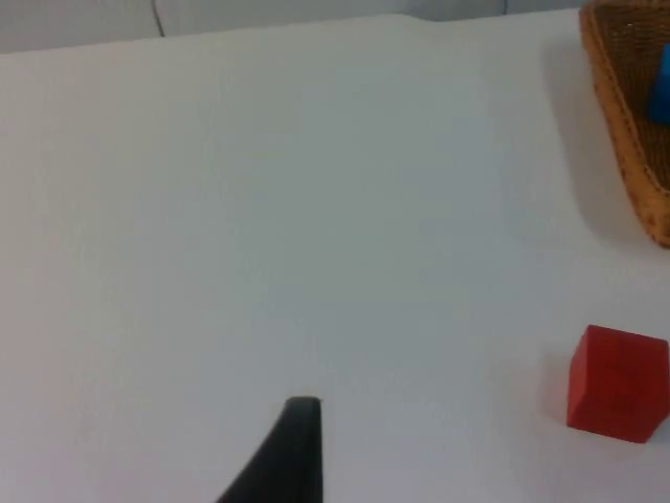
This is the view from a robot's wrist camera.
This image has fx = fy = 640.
Measured from the camera, the farther of the red cube at (618, 384) and the point at (58, 202) is the point at (58, 202).
The z-distance from the camera to the basket at (628, 136) is 50.4 centimetres.
Along the camera's viewing axis, the point at (519, 458) is 40.9 centimetres out.
Measured from the camera, the point at (66, 256) is 52.6 centimetres away.
Looking through the camera, the point at (590, 285) is about 49.3 centimetres away.
Looking at the point at (235, 453) and the point at (559, 203), the camera sits closer to the point at (235, 453).
The depth of the point at (176, 357) is 46.2 centimetres.
